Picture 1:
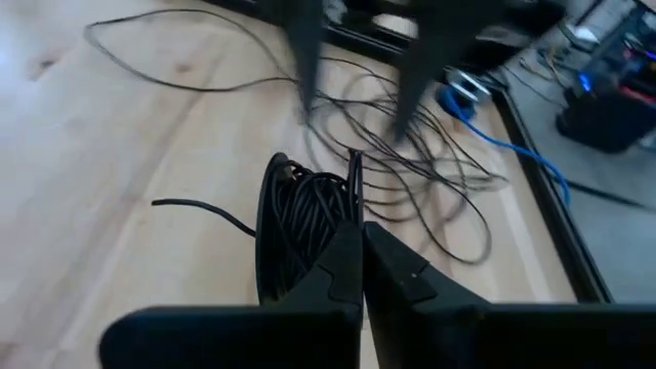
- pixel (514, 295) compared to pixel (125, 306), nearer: pixel (125, 306)
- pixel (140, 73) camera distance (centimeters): 33.1
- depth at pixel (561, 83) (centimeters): 285.8
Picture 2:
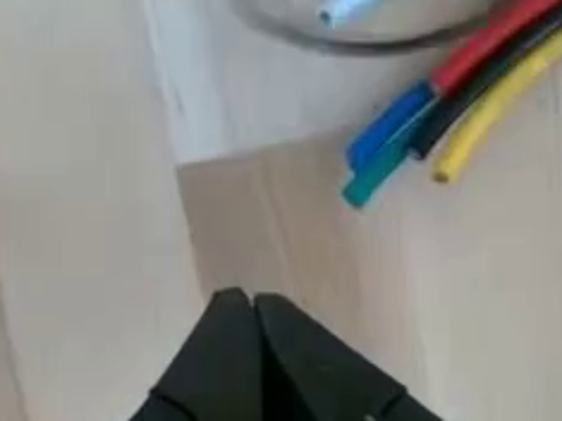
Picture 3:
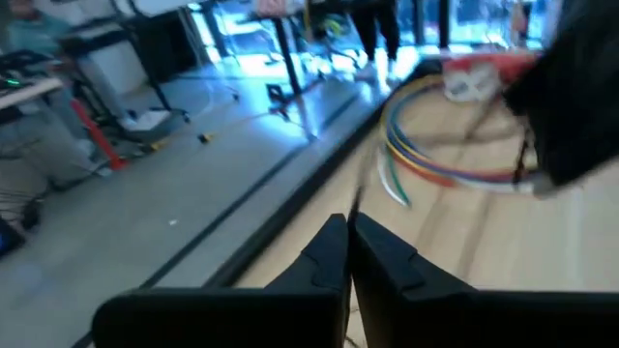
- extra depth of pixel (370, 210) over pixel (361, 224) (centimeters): 27.9
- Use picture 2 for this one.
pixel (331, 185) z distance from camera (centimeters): 16.0
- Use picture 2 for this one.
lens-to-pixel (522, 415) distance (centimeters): 17.8
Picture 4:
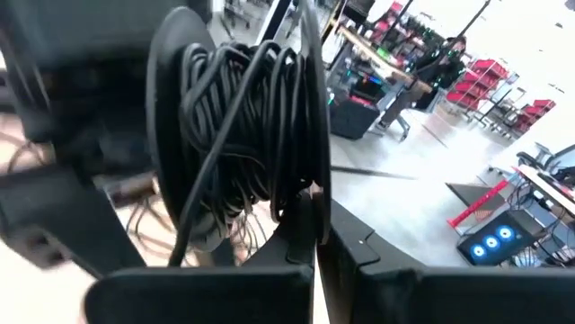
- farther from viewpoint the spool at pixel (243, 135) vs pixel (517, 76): pixel (517, 76)
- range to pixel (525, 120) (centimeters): 476.2
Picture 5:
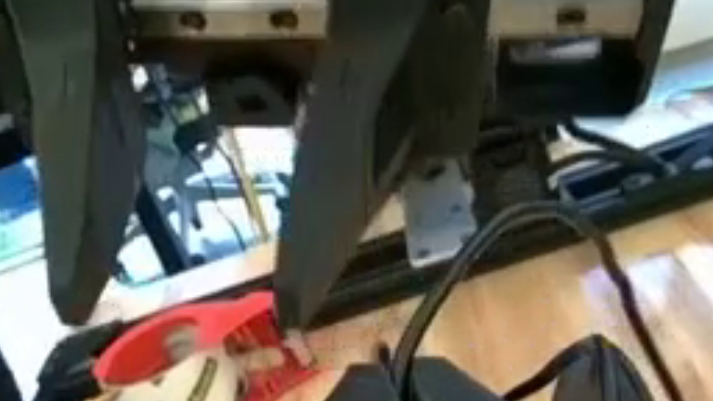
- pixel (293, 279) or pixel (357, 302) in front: pixel (293, 279)
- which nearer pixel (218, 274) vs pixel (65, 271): pixel (65, 271)
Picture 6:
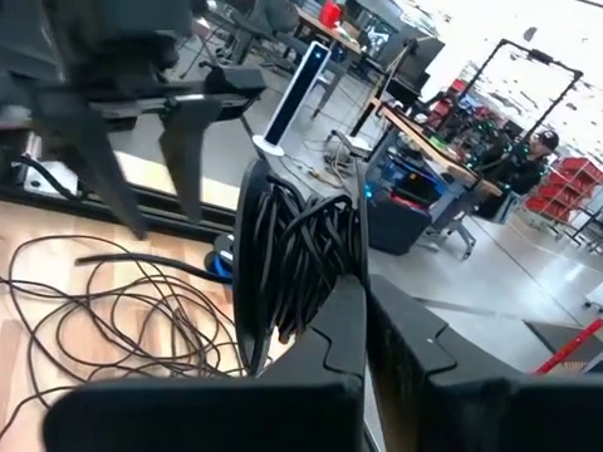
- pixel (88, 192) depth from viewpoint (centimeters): 50.9
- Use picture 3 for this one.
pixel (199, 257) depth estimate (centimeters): 155.9
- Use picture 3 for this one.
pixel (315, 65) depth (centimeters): 340.8
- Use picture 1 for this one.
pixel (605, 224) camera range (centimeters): 180.9
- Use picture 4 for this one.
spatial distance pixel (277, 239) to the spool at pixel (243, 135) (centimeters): 4.2
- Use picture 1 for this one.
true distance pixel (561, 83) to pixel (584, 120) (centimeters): 80.2
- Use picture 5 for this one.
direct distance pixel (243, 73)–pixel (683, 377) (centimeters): 33.3
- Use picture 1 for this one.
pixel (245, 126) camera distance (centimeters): 33.0
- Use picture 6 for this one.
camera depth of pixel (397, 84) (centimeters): 370.1
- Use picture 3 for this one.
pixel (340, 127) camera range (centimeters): 237.5
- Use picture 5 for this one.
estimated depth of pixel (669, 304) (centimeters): 51.5
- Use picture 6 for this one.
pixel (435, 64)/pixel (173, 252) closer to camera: pixel (173, 252)
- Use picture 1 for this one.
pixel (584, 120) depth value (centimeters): 224.5
